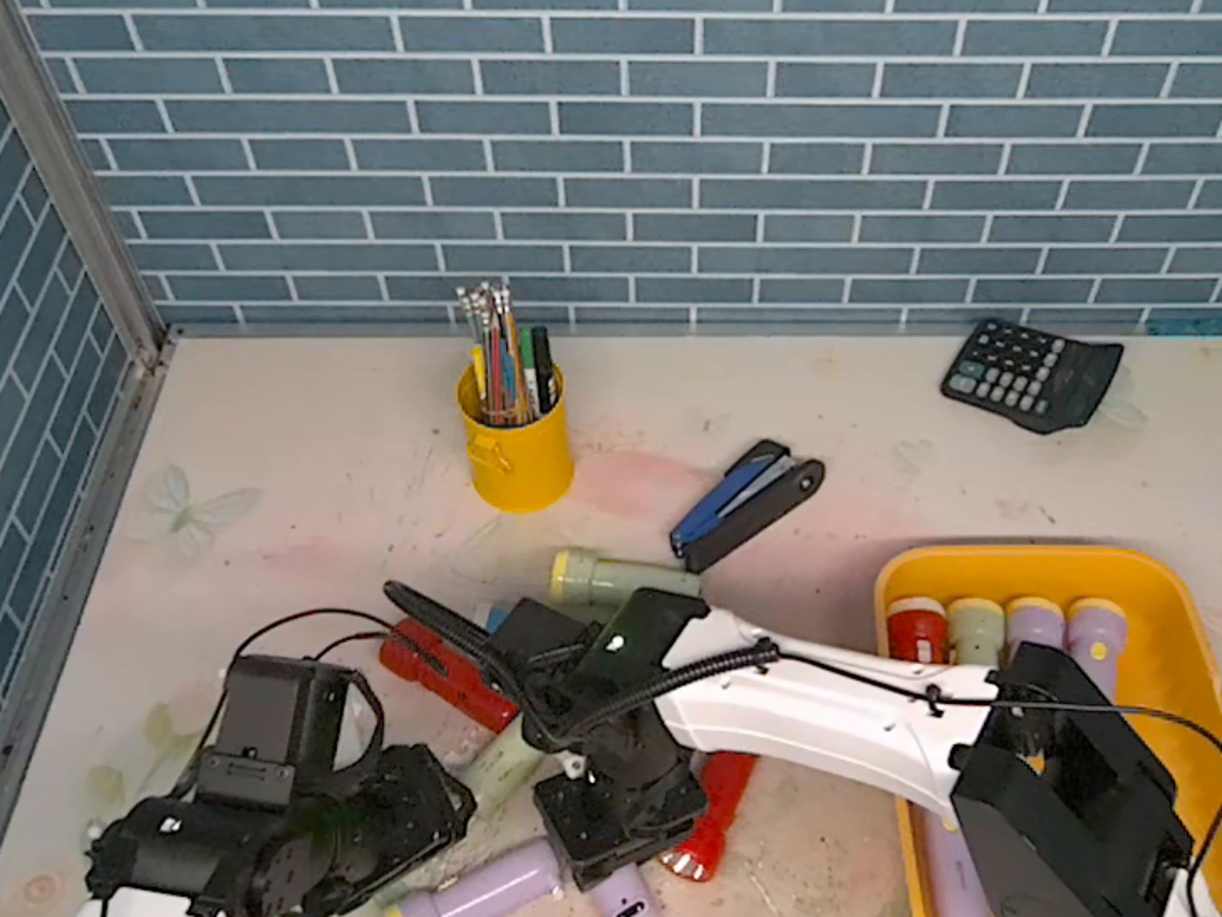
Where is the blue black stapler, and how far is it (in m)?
(770, 478), 1.093 m
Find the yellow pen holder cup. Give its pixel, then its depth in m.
(520, 468), 1.053 m
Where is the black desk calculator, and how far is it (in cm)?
(1040, 383), 117.5 cm
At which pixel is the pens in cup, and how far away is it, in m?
(513, 378), 1.054 m
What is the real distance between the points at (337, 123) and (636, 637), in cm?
63.2
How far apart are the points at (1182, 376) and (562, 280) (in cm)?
63.1
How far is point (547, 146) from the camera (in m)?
1.112
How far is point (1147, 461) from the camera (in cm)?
115.3
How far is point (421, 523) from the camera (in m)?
1.093
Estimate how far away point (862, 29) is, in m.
1.024
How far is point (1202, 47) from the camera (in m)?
1.039
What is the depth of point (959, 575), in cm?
100.7
